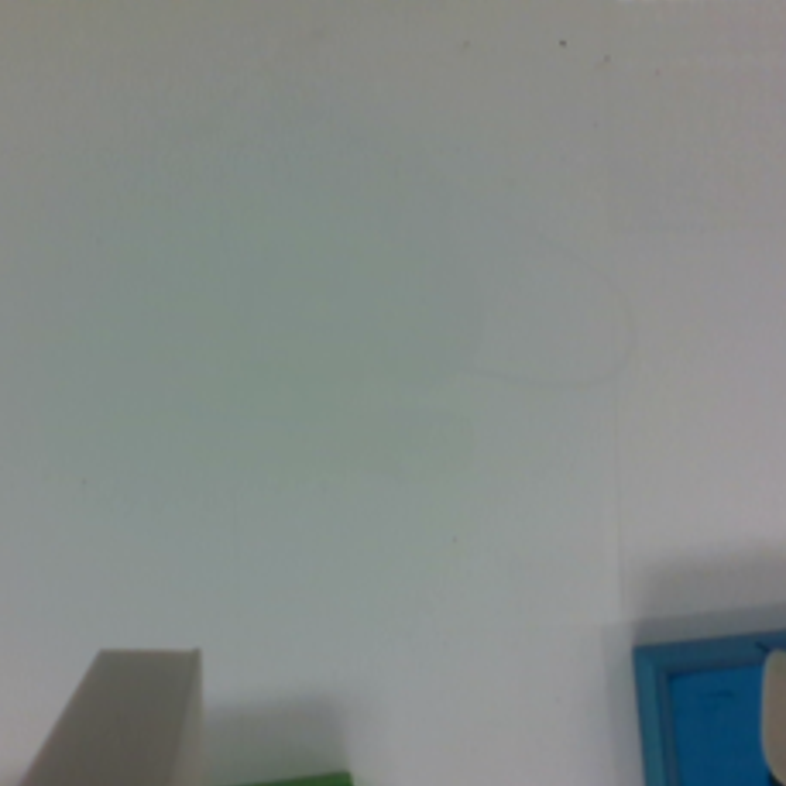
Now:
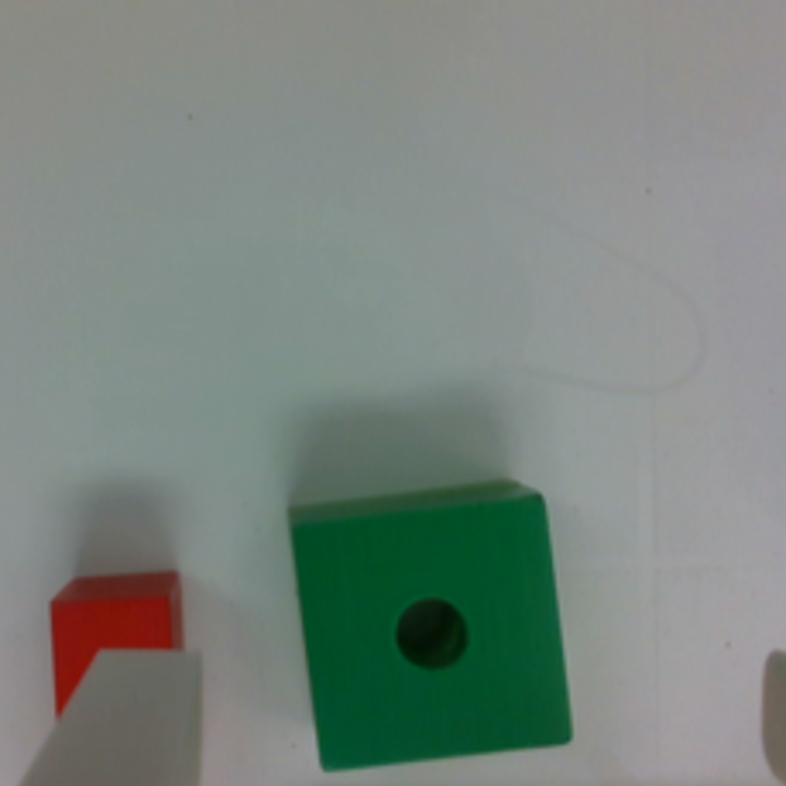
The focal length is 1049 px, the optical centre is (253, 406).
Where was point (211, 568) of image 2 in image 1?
out of view
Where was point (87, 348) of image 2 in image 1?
[1, 670]
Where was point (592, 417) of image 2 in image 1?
[413, 722]
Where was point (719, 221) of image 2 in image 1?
[511, 565]
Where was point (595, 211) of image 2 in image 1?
[412, 557]
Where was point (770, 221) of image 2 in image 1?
[553, 565]
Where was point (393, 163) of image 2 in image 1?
[248, 519]
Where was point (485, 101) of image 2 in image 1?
[322, 470]
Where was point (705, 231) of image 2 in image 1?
[500, 573]
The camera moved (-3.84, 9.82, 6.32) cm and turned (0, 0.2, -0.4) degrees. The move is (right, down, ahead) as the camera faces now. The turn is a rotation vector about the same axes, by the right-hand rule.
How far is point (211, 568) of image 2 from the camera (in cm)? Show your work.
In image 1: out of view, so can't triangulate
Depth by eye ≈ 27.5 cm
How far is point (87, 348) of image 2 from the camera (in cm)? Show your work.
In image 1: (1, 670)
Lens distortion: small
Corrected for the turn = (1, 670) rotated by (0, -0.2, 0.4) degrees = (-5, 668)
Disparity in y = 668 - 348 = 320 px
Pixels from centre = 668 - 406 = 262 px
Depth = (focal length * move down - pixels from centre * move ahead) / disparity = (1049 * 9.82 - 262 * 6.32) / 320 = (10301.18 - 1655.84) / 320 = 8645.34 / 320 = 27.0 cm
